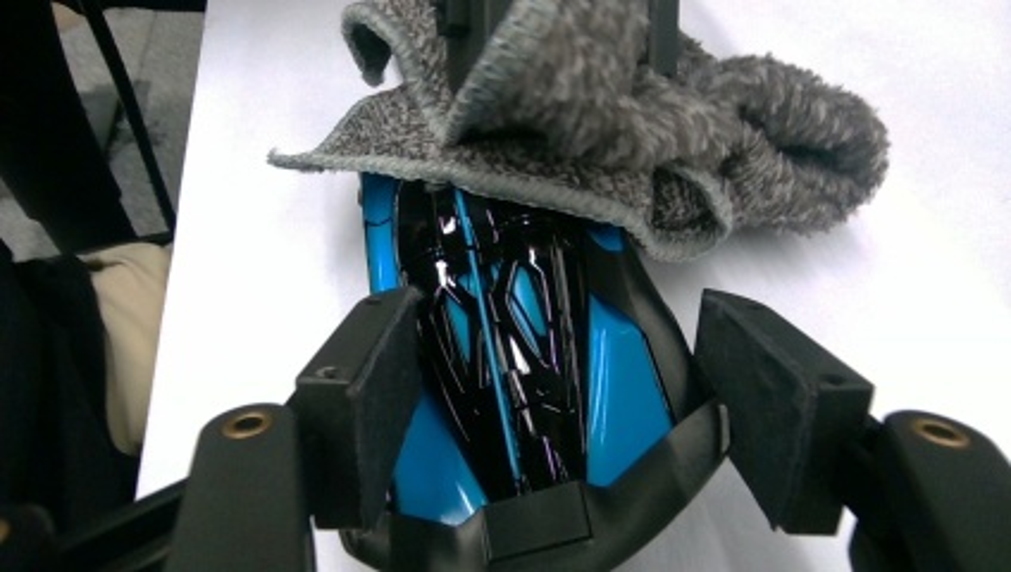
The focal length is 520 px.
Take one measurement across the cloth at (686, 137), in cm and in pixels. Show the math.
Real size ≈ 15.4 cm
Opposite edges: (356, 57), (879, 185)
Apparent size = sqrt((879 - 356)^2 + (185 - 57)^2) = 538 px
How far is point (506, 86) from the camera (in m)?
0.10
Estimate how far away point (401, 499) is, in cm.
8.2
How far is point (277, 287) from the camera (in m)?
0.15
